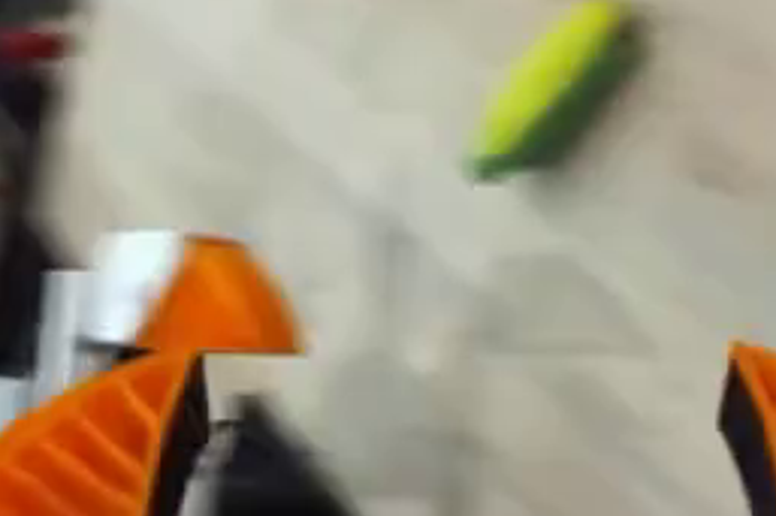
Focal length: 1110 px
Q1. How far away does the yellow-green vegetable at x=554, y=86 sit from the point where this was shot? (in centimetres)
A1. Approximately 44.3 centimetres.

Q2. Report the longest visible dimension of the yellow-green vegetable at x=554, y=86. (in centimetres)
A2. Approximately 9.2 centimetres.

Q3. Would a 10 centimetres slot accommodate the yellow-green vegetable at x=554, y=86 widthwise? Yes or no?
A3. Yes.

